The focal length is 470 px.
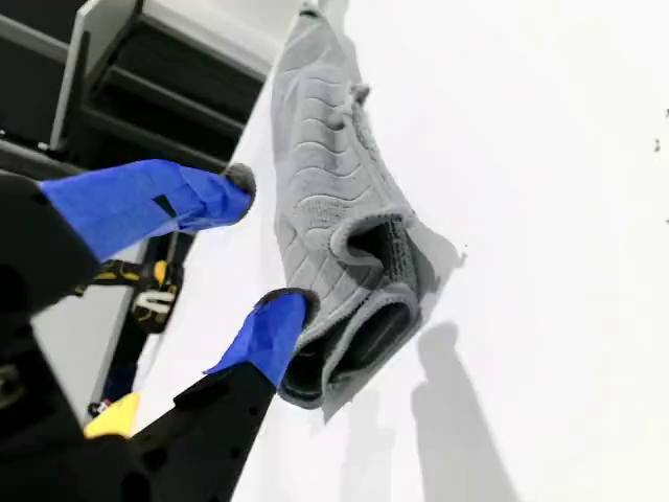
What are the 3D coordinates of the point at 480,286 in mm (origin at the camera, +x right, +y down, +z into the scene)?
(45, 11, 152)

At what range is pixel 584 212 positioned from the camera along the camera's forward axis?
127 mm

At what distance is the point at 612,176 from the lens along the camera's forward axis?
123 millimetres

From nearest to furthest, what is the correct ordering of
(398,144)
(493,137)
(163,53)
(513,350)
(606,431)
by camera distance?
(606,431)
(513,350)
(493,137)
(398,144)
(163,53)

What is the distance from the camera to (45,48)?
104.5cm

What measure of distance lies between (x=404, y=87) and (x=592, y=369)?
0.603 ft

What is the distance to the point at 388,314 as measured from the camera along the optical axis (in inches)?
6.86

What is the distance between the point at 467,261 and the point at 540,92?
0.199ft

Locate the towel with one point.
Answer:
(335, 241)

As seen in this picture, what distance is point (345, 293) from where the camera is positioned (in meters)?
0.174

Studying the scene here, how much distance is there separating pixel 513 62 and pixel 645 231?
9.2 cm

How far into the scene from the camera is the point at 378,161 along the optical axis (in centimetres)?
24.0

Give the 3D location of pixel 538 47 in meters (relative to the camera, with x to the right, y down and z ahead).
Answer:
(0.069, -0.071, 0.165)

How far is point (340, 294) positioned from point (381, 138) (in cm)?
11.4

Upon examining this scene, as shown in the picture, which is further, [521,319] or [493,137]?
[493,137]

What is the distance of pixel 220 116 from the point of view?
1.108 m

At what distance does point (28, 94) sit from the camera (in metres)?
1.049

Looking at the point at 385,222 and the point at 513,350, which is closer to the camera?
the point at 513,350
